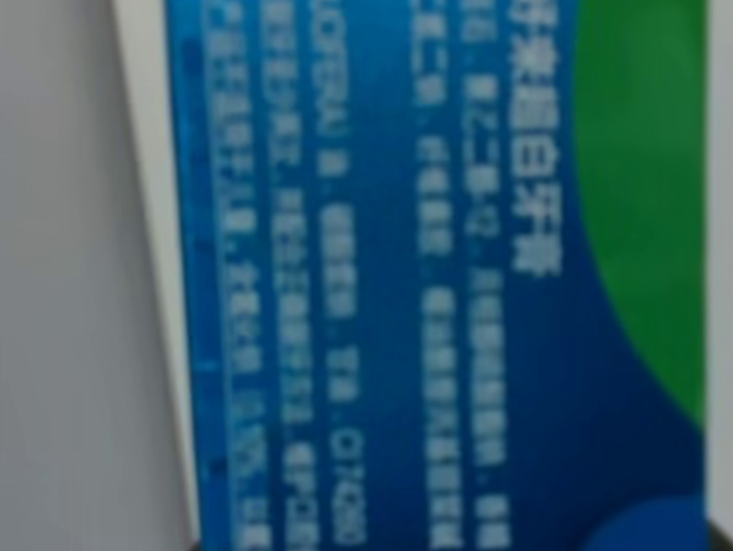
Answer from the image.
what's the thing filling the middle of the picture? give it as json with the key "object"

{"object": "toothpaste package"}

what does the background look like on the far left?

plain grey surface

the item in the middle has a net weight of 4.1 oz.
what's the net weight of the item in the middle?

its net weight is 4.1 oz.

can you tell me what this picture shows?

it's a blurry close-up of a blue and green toothpaste package with white chinese text running sideways.

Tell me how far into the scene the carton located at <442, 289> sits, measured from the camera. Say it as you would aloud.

eight centimetres

